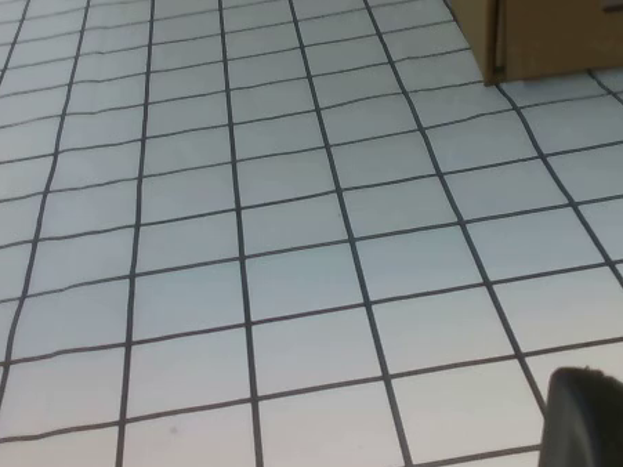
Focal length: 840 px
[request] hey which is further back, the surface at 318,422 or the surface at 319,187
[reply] The surface at 319,187
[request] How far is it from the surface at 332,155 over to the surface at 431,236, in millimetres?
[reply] 84 millimetres
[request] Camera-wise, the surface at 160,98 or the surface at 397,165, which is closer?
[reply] The surface at 397,165
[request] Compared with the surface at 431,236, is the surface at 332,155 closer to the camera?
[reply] No
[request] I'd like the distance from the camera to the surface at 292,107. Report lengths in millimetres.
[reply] 470 millimetres
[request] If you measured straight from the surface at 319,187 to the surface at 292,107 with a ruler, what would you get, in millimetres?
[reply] 82 millimetres
